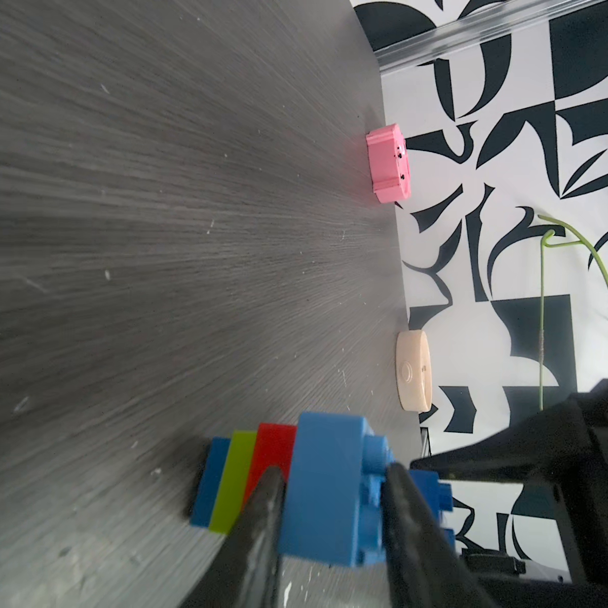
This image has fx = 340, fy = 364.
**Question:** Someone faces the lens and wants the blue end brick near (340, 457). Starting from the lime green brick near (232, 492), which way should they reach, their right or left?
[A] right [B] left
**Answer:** [B] left

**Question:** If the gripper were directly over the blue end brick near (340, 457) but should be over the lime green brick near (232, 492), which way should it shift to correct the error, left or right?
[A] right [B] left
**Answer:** [B] left

